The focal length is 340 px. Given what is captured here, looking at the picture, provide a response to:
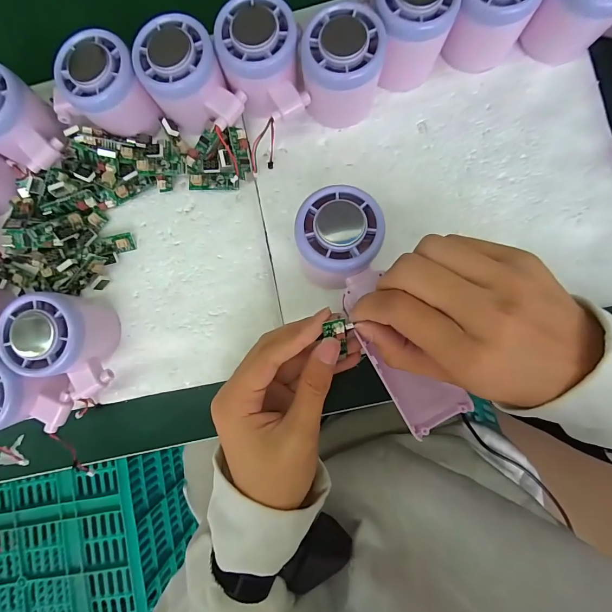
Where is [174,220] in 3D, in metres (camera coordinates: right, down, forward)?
(-0.108, -0.070, 0.273)

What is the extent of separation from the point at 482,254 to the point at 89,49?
0.934 feet

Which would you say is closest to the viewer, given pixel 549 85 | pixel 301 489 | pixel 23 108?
pixel 301 489

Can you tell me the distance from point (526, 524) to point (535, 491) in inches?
8.99

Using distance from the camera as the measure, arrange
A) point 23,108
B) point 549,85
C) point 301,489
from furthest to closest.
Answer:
point 549,85, point 23,108, point 301,489

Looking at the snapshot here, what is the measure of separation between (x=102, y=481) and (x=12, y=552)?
22.5 cm

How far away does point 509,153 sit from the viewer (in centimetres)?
26.4

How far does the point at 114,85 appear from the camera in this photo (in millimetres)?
228

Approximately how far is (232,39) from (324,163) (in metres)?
0.103

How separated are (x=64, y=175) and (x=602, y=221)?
0.414m

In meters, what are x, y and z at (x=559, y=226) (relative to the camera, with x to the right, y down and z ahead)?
(0.188, -0.059, 0.260)

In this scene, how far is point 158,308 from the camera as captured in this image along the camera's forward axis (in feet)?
0.879

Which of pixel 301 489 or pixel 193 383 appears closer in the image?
pixel 301 489

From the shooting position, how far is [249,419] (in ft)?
0.680

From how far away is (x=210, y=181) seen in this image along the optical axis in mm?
267

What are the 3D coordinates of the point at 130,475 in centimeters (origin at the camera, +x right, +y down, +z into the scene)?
(-33.9, 32.5, 64.4)

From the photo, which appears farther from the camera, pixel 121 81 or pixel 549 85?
pixel 549 85

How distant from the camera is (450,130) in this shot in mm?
268

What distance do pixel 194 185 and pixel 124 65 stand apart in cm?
8.6

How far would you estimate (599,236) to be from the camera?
0.845 feet

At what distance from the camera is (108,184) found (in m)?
0.263

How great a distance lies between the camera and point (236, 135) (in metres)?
0.258

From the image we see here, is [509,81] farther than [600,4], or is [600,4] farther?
[509,81]
